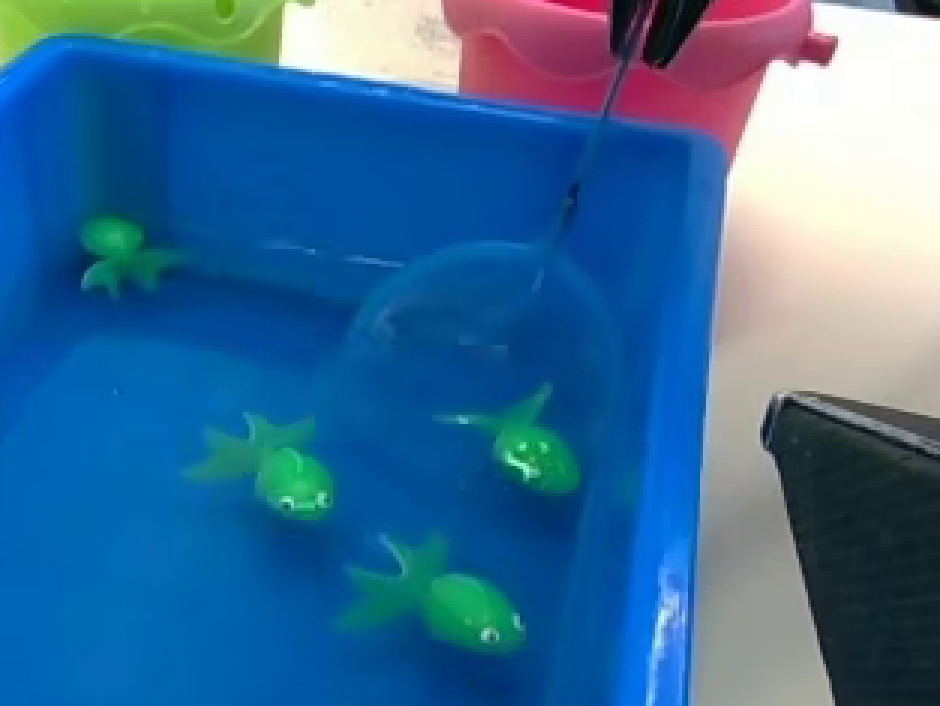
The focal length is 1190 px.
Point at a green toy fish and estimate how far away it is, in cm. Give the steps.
Location: (466, 611)
Opposite edges: (349, 575), (512, 604)
Span in pixels = √((512 − 349)² + (604 − 575)²) = 166 px
Actual span ≈ 3.5 cm
Depth = focal length × actual span / span in pixels = 1190 × 3.5 / 166 = 25.1 cm
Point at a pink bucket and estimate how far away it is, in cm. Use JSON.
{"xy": [527, 31], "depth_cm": 32.5}
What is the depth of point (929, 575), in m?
0.075
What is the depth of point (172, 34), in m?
0.339
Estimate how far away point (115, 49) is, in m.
0.330
